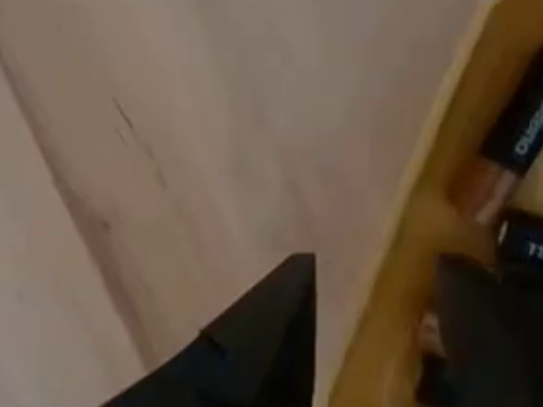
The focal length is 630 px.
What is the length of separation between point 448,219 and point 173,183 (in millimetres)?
85

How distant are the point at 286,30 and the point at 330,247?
0.065 metres

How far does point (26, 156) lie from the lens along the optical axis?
0.208 metres

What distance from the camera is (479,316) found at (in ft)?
0.275

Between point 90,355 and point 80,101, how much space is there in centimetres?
8.3

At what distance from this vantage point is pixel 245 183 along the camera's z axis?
0.191m

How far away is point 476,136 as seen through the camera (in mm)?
154

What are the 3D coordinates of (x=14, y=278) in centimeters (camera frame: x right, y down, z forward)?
(-8.5, 2.4, 21.5)

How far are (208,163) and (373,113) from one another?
5.2cm

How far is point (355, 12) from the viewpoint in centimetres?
17.6

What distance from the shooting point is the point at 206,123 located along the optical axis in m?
0.192

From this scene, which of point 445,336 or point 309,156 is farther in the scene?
point 309,156

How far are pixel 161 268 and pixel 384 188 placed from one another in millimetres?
75

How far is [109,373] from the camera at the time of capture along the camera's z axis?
0.212 meters

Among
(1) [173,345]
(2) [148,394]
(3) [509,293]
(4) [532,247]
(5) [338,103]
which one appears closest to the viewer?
(2) [148,394]

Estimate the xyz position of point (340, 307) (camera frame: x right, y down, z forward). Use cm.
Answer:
(2.1, 3.1, 19.0)

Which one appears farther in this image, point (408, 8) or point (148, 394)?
point (408, 8)

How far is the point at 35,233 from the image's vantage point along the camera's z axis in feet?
0.692

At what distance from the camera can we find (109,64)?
0.196m

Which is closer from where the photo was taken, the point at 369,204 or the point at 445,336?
the point at 445,336

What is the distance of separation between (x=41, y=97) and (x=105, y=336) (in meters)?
0.079

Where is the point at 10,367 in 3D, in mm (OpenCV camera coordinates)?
(-88, 55, 221)

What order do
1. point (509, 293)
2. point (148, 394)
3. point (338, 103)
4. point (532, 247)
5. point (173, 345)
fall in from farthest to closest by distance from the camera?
point (173, 345)
point (338, 103)
point (532, 247)
point (509, 293)
point (148, 394)
